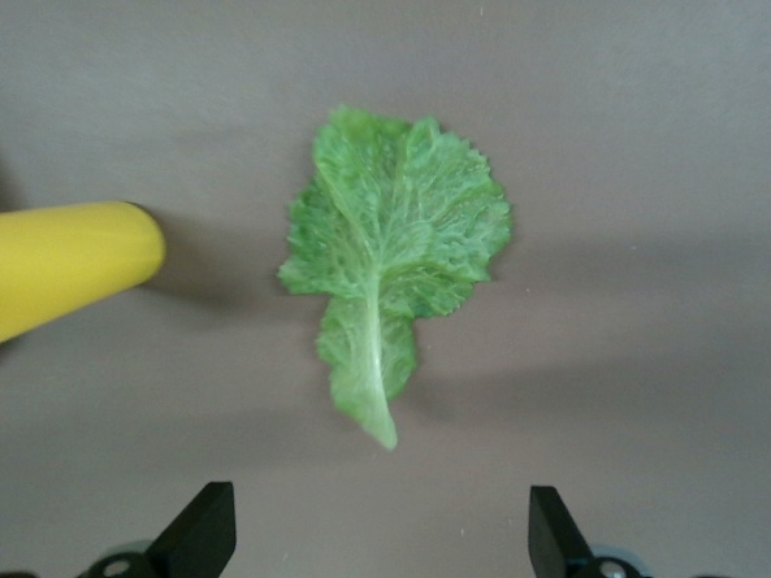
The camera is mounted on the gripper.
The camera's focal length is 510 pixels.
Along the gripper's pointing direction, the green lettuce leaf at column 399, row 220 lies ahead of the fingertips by 11 cm.
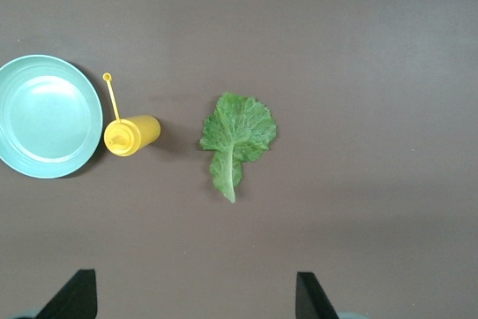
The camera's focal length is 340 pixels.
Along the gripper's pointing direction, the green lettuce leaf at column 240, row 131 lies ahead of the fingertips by 40 cm.
